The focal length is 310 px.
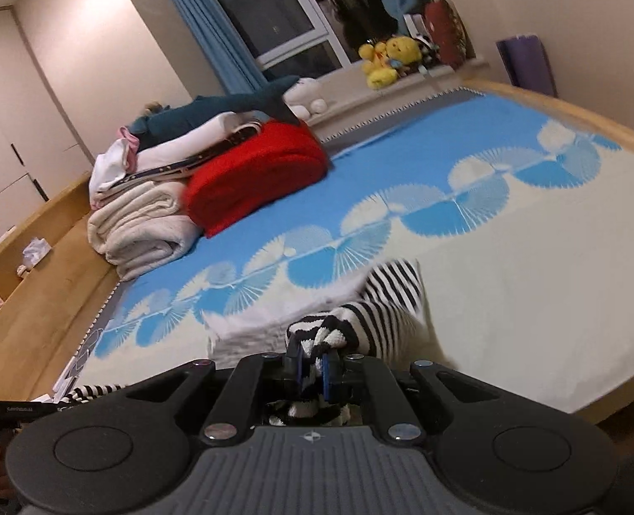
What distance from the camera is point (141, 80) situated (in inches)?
52.55

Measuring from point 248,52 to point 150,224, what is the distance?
1461 millimetres

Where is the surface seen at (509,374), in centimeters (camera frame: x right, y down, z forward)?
(24.4, 14.5, 31.7)

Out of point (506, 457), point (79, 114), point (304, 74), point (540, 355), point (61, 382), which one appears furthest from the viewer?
point (304, 74)

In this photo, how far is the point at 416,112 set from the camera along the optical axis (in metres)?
1.261

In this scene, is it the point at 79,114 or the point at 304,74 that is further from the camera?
the point at 304,74

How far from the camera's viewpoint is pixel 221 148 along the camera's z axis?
1155mm

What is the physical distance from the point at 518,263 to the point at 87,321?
5.256 ft

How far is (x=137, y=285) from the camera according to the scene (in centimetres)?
126.9

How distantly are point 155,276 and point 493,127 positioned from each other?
1.424 metres

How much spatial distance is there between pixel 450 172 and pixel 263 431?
83.2 cm

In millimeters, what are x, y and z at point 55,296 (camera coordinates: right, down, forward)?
(-1176, 165, 1023)

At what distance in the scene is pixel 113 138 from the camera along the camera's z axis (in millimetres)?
1514

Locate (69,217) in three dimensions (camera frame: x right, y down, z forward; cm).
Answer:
(-127.9, -22.3, 123.1)

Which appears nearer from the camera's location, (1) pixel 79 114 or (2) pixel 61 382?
(2) pixel 61 382

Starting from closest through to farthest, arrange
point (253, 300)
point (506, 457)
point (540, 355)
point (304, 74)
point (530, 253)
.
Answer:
point (506, 457), point (540, 355), point (530, 253), point (253, 300), point (304, 74)

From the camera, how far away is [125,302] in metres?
1.178

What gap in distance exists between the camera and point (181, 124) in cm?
119.8

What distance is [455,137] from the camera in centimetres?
89.9

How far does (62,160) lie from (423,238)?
6.512ft

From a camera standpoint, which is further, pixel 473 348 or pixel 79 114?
pixel 79 114

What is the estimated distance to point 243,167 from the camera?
107.8 centimetres

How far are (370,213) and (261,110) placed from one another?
2.403 ft
